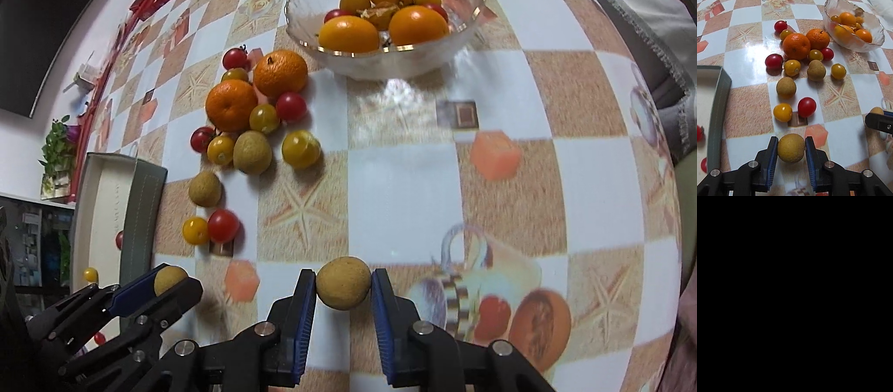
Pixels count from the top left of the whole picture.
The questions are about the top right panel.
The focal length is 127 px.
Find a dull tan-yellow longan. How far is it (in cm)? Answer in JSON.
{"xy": [791, 148], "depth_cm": 10.5}
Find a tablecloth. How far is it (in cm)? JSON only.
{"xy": [749, 35], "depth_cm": 18.3}
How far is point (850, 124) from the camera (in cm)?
16.4
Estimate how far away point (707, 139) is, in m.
0.11
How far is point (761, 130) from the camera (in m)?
0.15
